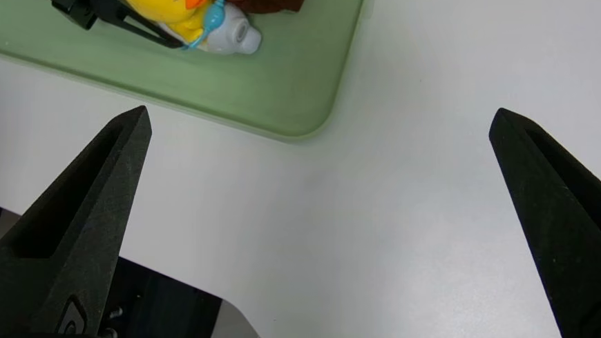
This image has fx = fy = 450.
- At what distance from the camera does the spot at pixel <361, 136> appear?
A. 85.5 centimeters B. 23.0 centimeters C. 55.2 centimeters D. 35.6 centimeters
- D. 35.6 centimeters
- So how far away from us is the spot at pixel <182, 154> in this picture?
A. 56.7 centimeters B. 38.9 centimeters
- B. 38.9 centimeters
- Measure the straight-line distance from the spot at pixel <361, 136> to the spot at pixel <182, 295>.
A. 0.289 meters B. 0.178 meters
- A. 0.289 meters
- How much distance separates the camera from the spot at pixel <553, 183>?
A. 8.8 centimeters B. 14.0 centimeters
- A. 8.8 centimeters
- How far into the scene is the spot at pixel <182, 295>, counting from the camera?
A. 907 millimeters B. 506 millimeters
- B. 506 millimeters
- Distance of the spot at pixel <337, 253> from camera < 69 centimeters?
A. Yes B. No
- A. Yes
